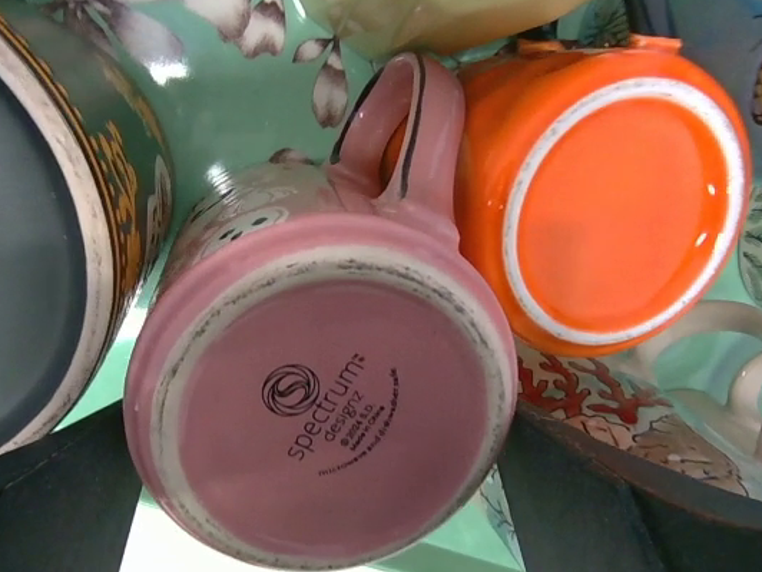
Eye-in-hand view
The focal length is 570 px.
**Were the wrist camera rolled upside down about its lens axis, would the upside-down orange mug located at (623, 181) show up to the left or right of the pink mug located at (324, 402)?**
Left

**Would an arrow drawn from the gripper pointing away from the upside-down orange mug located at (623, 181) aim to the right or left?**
Left

